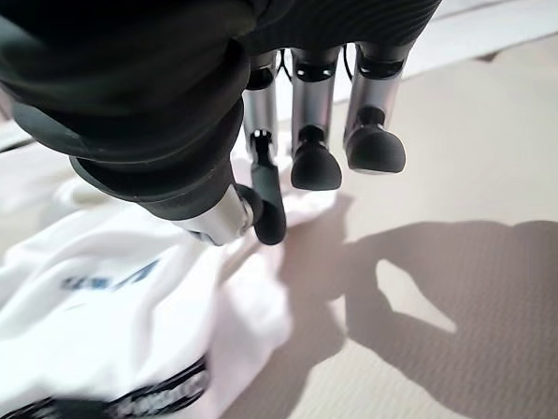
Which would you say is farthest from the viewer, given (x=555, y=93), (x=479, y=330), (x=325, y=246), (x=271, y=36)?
(x=555, y=93)

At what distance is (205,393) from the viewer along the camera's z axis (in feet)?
0.384

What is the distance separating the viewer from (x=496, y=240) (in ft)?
0.541

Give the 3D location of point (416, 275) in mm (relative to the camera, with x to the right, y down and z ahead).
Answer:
(71, 34, 155)

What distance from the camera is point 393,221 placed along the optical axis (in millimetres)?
190

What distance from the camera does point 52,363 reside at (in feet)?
0.453

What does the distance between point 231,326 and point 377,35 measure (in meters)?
0.132

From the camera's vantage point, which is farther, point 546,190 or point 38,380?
point 546,190

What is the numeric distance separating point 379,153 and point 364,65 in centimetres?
3.6

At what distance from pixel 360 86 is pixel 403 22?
4.0 cm

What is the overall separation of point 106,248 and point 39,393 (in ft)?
0.268

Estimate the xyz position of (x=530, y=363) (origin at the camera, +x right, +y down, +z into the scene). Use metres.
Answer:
(0.098, 0.060, 0.117)

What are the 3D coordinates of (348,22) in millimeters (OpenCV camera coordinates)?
(21, -56, 92)

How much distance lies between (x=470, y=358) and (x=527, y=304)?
4.0 cm

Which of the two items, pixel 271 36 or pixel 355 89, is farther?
pixel 355 89

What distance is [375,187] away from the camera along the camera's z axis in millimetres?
222

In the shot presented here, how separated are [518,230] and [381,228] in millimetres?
69

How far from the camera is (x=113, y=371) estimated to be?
0.132 m

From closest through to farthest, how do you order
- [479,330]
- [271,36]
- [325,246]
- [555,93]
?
1. [271,36]
2. [479,330]
3. [325,246]
4. [555,93]

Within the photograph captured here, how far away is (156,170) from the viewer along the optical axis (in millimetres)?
60

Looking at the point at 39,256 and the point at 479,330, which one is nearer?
the point at 479,330

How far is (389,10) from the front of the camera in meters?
0.089

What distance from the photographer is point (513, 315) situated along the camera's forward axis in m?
0.132
